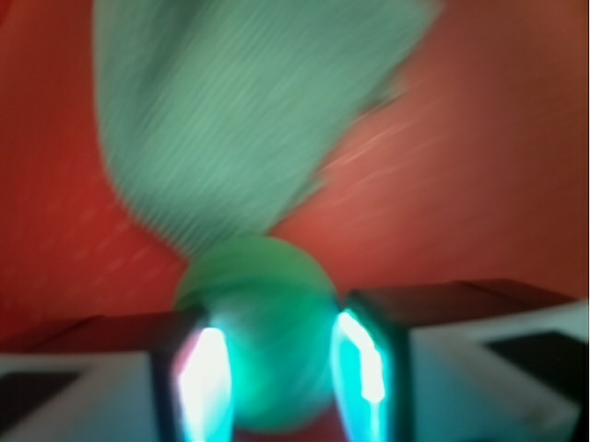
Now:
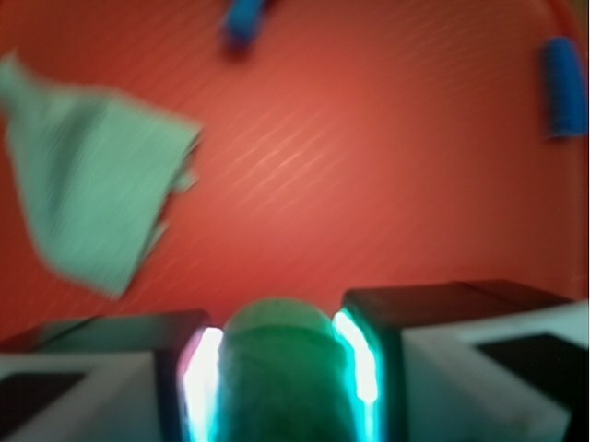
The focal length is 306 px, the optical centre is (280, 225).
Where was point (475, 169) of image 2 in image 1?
out of view
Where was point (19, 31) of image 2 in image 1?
out of view
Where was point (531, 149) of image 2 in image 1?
out of view
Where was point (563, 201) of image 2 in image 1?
out of view
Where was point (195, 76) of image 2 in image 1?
out of view
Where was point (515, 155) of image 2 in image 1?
out of view
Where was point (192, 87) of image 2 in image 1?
out of view
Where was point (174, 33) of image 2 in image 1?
out of view
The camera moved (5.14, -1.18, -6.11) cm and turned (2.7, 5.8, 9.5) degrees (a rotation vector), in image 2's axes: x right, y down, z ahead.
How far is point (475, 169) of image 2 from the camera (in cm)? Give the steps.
Same point in image 1: out of view, so can't triangulate
Depth by eye ≈ 17.2 cm
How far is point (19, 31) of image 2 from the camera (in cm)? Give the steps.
Same point in image 1: out of view, so can't triangulate
Depth by eye ≈ 14.4 cm
